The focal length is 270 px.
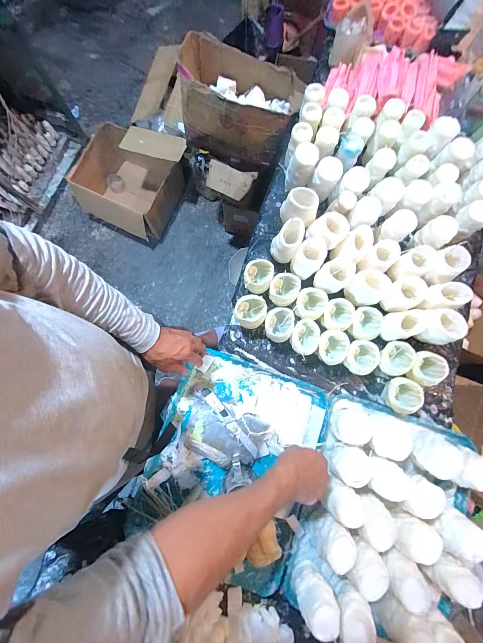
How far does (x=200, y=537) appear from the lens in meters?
0.34

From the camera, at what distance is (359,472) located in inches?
20.85

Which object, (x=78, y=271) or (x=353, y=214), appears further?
(x=353, y=214)

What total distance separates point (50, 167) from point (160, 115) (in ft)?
2.15

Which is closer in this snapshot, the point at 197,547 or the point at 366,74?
the point at 197,547

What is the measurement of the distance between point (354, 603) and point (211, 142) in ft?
4.13

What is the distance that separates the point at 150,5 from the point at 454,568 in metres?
2.79

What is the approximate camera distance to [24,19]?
1538 mm

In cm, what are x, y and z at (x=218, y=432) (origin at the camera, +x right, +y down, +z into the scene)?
(-5.2, 25.1, 59.8)

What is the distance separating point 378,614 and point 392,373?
0.48m

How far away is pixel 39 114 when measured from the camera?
50.91 inches

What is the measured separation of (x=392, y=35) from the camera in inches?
31.62

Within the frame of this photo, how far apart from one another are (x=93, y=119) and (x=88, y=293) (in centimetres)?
168.3

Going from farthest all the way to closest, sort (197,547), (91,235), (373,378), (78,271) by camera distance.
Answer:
(91,235)
(373,378)
(78,271)
(197,547)

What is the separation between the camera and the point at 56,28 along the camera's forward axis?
5.104ft

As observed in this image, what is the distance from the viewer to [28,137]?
125.3 centimetres

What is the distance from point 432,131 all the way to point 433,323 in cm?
47.5

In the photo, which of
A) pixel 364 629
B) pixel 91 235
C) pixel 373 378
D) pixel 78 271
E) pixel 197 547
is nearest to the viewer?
pixel 197 547

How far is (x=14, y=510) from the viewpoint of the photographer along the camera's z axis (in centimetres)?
18.2

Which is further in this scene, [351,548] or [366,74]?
[366,74]

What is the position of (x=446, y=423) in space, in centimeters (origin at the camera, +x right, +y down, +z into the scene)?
(48.5, 24.1, 62.8)

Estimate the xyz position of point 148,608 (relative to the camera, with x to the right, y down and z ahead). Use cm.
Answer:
(-9.3, 29.0, 26.7)

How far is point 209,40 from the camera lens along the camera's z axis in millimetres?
825
